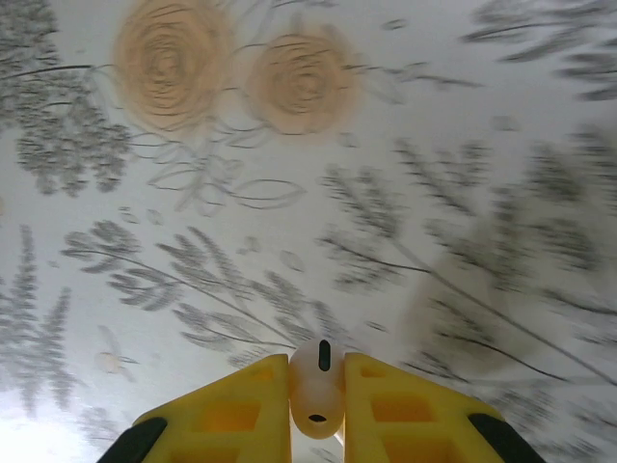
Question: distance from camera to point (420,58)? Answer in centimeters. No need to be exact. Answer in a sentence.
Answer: The distance from the camera to point (420,58) is 9 cm.

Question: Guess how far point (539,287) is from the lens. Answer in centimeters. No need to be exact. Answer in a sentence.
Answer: The camera sees point (539,287) at a depth of 9 cm.

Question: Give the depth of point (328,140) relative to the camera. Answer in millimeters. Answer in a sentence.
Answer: In this image, the depth of point (328,140) is roughly 101 mm.

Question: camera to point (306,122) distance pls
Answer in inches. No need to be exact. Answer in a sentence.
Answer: Measured from the camera, point (306,122) is 4 in away.

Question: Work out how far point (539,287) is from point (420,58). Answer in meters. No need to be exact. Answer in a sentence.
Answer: Point (420,58) lies at a distance from point (539,287) of about 0.06 m.

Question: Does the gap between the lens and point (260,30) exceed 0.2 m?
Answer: No.

